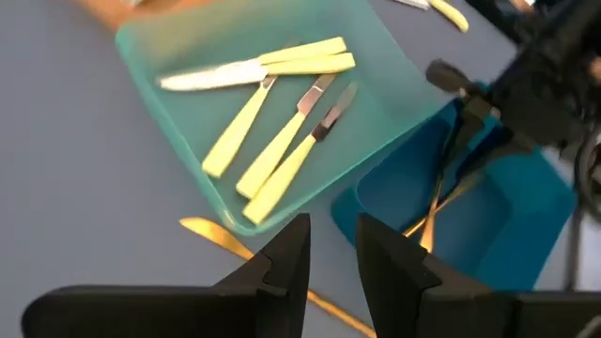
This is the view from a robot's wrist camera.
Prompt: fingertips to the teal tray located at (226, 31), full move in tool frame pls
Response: Left 88 millimeters, up 84 millimeters, forward 237 millimeters.

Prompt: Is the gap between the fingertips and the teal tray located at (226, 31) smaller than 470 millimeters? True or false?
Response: True.

